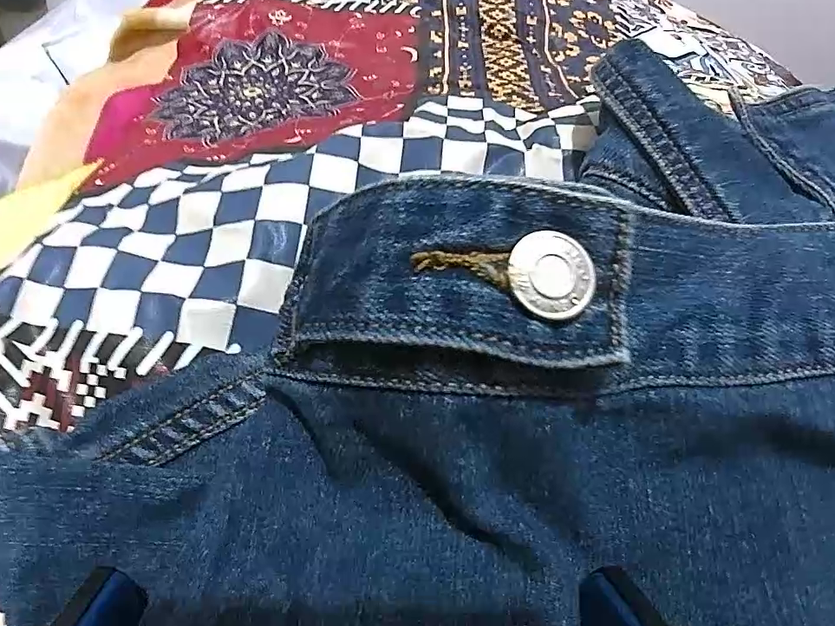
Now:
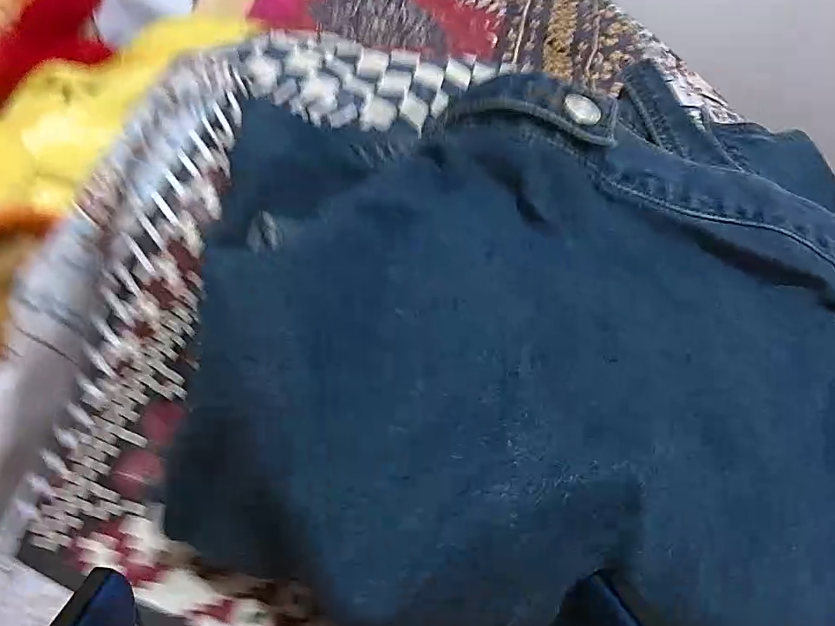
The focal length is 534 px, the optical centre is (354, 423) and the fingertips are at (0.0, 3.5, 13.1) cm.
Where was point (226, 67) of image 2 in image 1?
out of view
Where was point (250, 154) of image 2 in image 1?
out of view
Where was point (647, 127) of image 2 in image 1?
[660, 171]
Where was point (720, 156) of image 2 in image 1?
[782, 177]
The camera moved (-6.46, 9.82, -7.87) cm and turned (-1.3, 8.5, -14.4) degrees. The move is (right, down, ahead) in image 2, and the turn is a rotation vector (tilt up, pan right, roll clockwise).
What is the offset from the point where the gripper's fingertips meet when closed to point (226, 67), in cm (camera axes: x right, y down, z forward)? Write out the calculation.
Match in image 1: out of view, so can't triangulate
Estimated depth ≈ 19.5 cm
Right of the camera ≈ -5.7 cm
Down from the camera ≈ -16.0 cm
From the fingertips = (right, down, depth) − fingertips = (-5.7, -16.0, 19.5) − (0.0, 3.5, 13.1) = (-5.7, -19.5, 6.4) cm
Between the fingers? no
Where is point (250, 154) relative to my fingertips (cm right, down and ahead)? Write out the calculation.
Match in image 1: out of view, so can't triangulate
Estimated depth ≈ 16.2 cm
Right of the camera ≈ -3.5 cm
Down from the camera ≈ -9.1 cm
From the fingertips = (right, down, depth) − fingertips = (-3.5, -9.1, 16.2) − (0.0, 3.5, 13.1) = (-3.5, -12.6, 3.1) cm
Between the fingers? no
